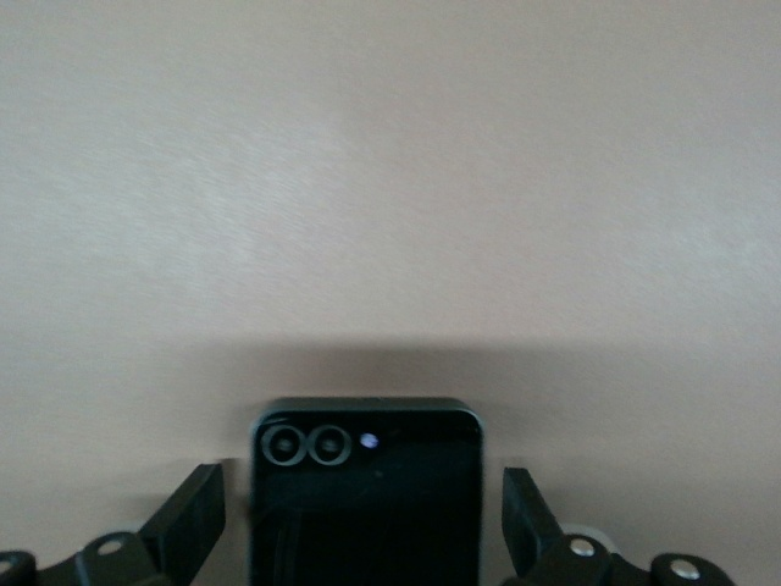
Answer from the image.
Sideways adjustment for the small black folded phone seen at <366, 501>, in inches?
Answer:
right: 0.1
